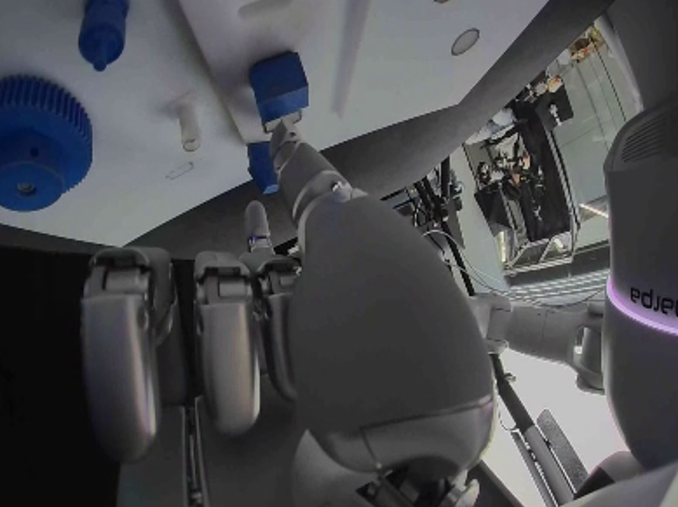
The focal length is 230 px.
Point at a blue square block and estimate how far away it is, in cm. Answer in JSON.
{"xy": [277, 82], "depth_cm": 8.3}
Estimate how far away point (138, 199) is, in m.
0.140
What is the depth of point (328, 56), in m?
0.104
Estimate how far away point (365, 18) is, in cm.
8.3
